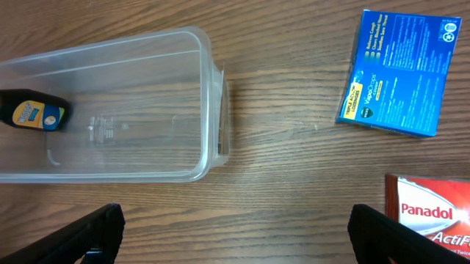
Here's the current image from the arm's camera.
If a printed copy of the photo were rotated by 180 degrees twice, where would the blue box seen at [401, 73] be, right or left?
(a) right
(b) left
a
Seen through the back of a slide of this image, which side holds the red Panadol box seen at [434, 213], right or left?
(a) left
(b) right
a
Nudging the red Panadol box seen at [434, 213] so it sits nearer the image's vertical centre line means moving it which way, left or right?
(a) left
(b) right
a
